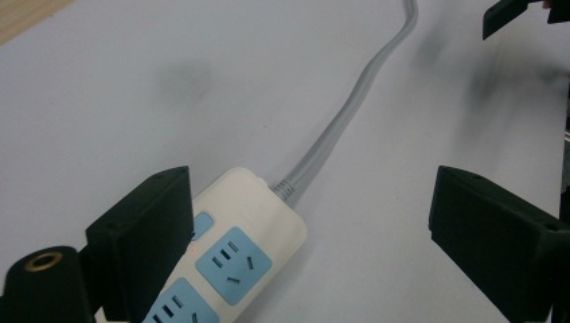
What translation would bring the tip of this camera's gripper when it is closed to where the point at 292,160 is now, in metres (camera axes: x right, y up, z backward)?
(-0.003, 0.007, -0.129)

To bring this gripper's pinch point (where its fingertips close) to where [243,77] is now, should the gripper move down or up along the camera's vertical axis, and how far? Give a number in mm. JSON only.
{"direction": "up", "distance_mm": 86}

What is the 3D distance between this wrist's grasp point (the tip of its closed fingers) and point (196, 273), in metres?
0.10

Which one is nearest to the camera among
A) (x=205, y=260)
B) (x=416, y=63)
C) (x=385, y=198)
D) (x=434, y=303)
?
(x=205, y=260)

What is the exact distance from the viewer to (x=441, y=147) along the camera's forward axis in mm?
264

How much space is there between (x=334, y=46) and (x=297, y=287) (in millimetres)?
239

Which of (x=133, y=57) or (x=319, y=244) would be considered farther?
(x=133, y=57)

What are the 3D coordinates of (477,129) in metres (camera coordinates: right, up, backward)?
(0.187, 0.030, -0.278)

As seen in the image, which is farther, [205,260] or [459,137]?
[459,137]

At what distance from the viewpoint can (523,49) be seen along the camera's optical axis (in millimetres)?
340

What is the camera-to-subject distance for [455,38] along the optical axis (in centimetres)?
33.6

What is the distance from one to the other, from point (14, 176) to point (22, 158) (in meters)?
0.01

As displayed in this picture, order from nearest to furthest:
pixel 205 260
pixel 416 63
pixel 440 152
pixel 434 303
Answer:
pixel 205 260, pixel 434 303, pixel 440 152, pixel 416 63

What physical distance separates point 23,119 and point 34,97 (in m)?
0.02

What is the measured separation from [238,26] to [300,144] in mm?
154

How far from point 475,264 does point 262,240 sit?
0.12 m

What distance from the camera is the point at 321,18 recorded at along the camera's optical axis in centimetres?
32.6

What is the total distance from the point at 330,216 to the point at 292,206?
0.03m

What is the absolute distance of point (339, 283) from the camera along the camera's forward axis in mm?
201

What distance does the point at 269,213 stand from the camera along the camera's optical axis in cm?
19.0

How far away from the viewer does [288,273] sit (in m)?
0.20

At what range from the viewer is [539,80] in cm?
32.0

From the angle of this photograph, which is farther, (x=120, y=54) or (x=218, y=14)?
(x=218, y=14)

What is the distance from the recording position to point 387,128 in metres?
0.27

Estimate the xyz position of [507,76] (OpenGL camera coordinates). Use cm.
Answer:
(24.6, 9.3, -31.7)

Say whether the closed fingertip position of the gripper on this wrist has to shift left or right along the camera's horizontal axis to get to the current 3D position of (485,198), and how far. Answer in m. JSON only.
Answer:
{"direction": "right", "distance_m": 0.043}

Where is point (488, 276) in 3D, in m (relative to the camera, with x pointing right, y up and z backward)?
(0.053, -0.030, -0.075)
